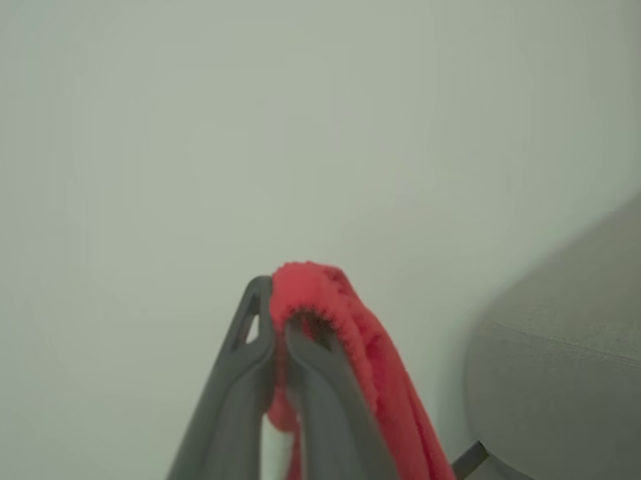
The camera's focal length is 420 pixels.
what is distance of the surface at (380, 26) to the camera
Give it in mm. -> 494 mm
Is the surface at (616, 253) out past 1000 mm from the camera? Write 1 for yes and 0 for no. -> 0
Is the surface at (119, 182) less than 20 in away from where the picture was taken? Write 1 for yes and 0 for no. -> 1
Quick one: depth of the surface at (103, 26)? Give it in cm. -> 32.3 cm
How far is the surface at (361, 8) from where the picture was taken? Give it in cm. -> 46.7 cm
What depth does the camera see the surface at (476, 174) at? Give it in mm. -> 650 mm
